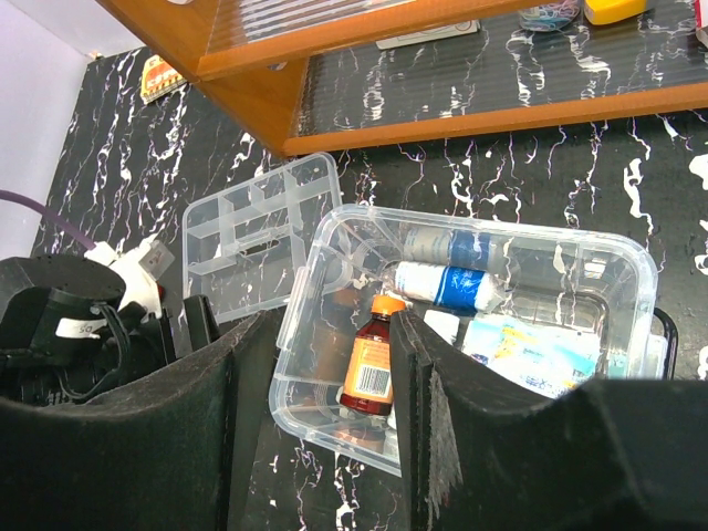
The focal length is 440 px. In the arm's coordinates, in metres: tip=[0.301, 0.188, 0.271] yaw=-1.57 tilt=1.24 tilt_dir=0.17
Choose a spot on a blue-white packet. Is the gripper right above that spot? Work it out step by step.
Blue-white packet: pixel (529, 350)
Where the gripper would land: (471, 375)
Offset right in the picture ≈ 0.051 m
Offset up in the picture ≈ 0.013 m
Picture right, in the arm's axes = (cos(yaw), sin(yaw)) = (cos(-1.57), sin(-1.57)) = (0.001, -1.000)
Picture up, in the arm's axes = (-sin(yaw), cos(yaw)) = (1.000, 0.001)
Move = offset right * picture right + offset up * picture up = 0.051 * (0.001, -1.000) + 0.013 * (1.000, 0.001) = (0.013, -0.051) m
Target = tip + move = (0.301, 0.188) + (0.013, -0.051) = (0.314, 0.137) m
Distance to move = sqrt(0.013^2 + (-0.051)^2) = 0.053 m
Lined up (within 0.02 m)? 0.053 >= 0.02, so no
